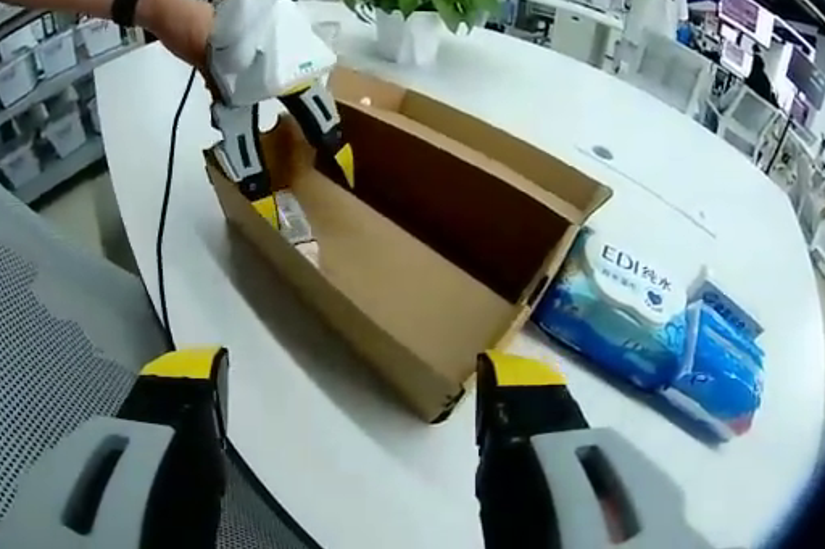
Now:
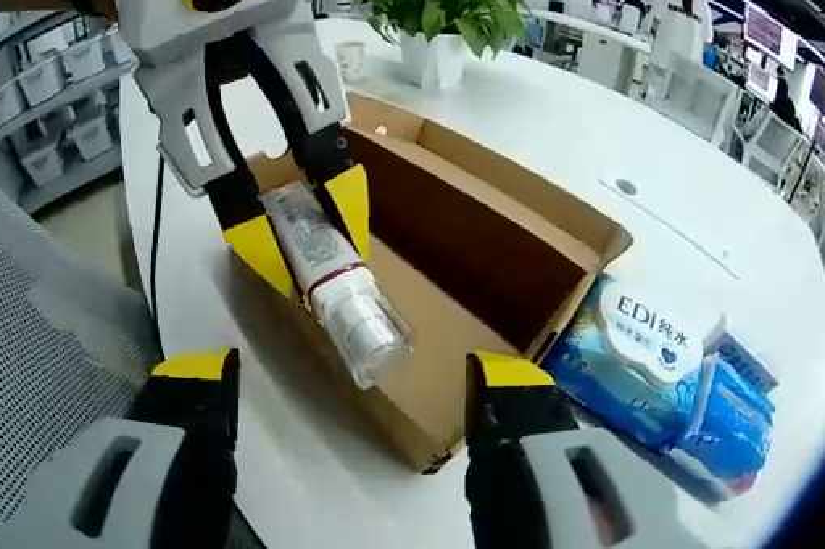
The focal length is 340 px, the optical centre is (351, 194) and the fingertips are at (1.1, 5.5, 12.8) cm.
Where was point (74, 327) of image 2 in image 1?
[75, 316]
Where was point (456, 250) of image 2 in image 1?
[444, 208]
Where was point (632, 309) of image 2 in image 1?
[616, 257]
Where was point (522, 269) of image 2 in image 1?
[510, 222]
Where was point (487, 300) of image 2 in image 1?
[476, 255]
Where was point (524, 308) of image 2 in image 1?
[513, 258]
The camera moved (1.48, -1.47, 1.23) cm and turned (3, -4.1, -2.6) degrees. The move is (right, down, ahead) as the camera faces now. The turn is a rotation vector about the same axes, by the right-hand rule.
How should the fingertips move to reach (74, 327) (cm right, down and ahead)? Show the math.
Match in image 1: (75, 316)
Lens distortion: too large to triangulate
Depth ≈ 17.4 cm
Right of the camera ≈ -20.4 cm
Down from the camera ≈ 9.8 cm
Offset = (right, down, depth) − fingertips = (-20.4, 9.8, 17.4) − (1.1, 5.5, 12.8) = (-21.5, 4.3, 4.6) cm
If I closed now, would that point be between the fingertips? no
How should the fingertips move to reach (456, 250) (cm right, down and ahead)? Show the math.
Match in image 1: (444, 208)
Lens distortion: too large to triangulate
Depth ≈ 28.1 cm
Right of the camera ≈ 9.1 cm
Down from the camera ≈ 4.8 cm
Offset = (right, down, depth) − fingertips = (9.1, 4.8, 28.1) − (1.1, 5.5, 12.8) = (8.0, -0.7, 15.3) cm
If I closed now, would that point be between the fingertips? no
